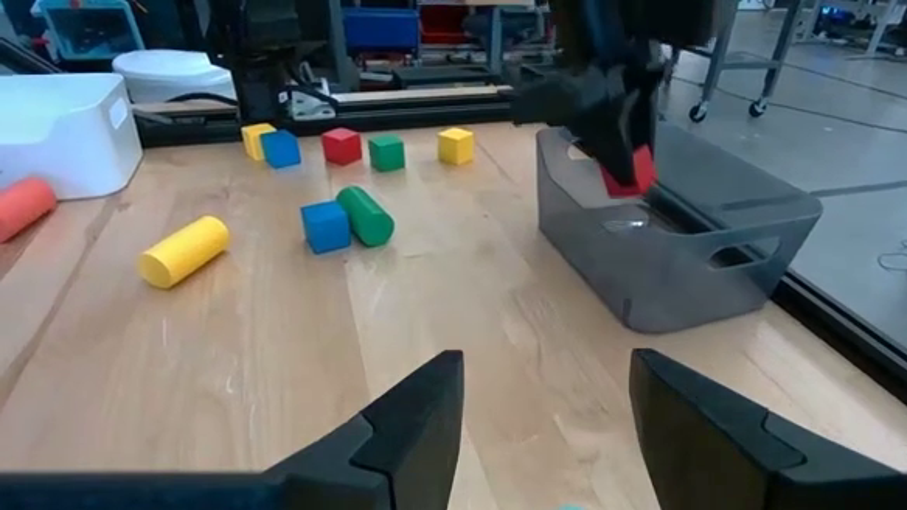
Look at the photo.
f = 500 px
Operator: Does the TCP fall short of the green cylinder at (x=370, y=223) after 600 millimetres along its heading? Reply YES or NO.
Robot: NO.
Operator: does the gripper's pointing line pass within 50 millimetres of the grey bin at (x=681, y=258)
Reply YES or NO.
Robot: NO.
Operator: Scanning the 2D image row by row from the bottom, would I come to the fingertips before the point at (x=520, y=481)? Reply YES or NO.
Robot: NO.
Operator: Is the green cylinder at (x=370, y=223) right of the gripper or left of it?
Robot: Left.
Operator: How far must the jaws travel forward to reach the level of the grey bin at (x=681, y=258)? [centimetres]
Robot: 19.4 centimetres.
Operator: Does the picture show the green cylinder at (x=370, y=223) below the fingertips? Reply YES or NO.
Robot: NO.
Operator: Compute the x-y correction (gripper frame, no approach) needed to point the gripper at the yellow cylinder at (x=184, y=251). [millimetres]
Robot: Left by 239 millimetres, then down by 50 millimetres.
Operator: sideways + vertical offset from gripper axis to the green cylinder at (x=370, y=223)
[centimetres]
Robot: Left by 11.6 centimetres, then down by 4.2 centimetres.
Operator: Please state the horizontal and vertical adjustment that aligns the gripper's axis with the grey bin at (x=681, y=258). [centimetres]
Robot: Right by 9.9 centimetres, then down by 3.7 centimetres.
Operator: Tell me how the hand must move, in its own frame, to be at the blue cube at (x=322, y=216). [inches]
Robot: Left by 6.0 inches, then down by 1.4 inches, then forward by 11.6 inches.
